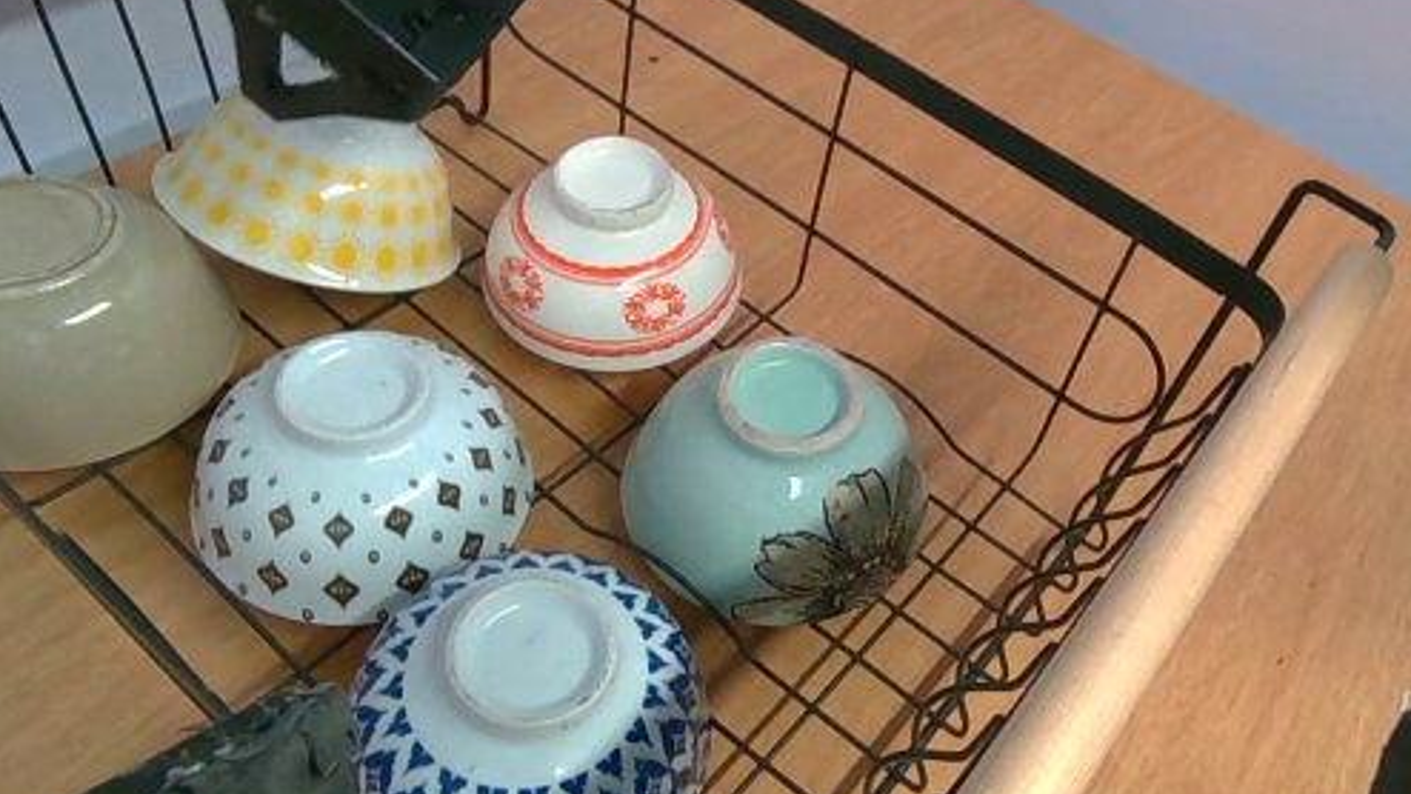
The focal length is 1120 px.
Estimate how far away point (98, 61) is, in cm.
52.4
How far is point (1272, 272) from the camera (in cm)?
64.1
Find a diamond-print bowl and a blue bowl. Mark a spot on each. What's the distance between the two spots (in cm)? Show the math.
Diamond-print bowl: pixel (358, 469), depth: about 36.8 cm
Blue bowl: pixel (529, 732), depth: about 31.7 cm
Difference across the image: about 10.0 cm
Depth difference = 36.8 - 31.7 = 5.1 cm
Distance = sqrt(difference across the image^2 + depth difference^2) = sqrt(10.0^2 + 5.1^2) = 11.2 cm
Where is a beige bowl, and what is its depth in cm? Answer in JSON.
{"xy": [52, 312], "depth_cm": 37.3}
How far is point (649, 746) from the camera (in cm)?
33.3
